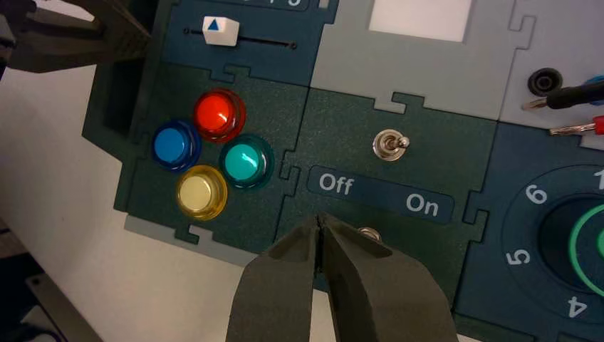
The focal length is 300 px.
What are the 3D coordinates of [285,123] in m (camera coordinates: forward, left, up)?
(0.173, 0.009, 0.026)

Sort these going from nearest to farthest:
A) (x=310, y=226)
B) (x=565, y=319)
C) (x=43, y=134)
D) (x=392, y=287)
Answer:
(x=392, y=287) → (x=310, y=226) → (x=565, y=319) → (x=43, y=134)

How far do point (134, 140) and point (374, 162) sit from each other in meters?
0.150

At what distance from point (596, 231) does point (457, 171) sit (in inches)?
2.25

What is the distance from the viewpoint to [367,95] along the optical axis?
0.541 ft

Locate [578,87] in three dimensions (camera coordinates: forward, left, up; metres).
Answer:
(0.121, -0.112, 0.033)

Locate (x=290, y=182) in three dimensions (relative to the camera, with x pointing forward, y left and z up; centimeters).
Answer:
(17.1, 0.5, -0.7)

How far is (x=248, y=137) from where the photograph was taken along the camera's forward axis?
0.175m

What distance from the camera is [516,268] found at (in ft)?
0.484

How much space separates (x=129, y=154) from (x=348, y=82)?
144 millimetres

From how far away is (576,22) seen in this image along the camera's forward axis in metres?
0.146

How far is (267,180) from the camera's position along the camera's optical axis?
0.567ft

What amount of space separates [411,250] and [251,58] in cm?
14.0

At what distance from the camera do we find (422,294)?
0.072m

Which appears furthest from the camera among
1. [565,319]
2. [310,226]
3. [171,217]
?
[171,217]

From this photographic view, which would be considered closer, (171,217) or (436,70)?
(436,70)

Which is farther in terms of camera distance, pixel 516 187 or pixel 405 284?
pixel 516 187

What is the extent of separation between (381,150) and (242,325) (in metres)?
0.118

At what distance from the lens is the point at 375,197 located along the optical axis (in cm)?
16.2

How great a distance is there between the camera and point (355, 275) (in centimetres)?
8.0

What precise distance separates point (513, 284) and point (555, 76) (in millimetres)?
104

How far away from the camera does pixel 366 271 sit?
8.1 cm

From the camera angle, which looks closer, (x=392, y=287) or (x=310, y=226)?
(x=392, y=287)
